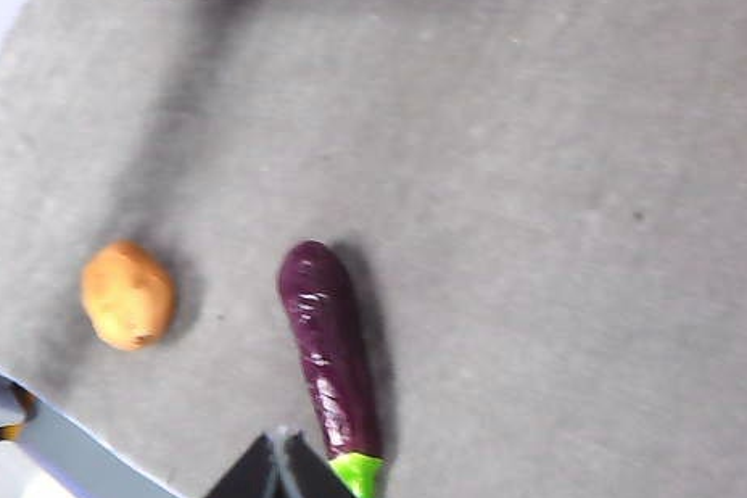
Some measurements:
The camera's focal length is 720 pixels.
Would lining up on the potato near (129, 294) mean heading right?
No.

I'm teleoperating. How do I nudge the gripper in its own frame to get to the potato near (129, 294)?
Left 4.3 inches / down 4.0 inches / forward 14.3 inches.

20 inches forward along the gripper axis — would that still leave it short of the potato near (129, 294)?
No.

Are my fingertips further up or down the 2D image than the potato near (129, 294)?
Down.

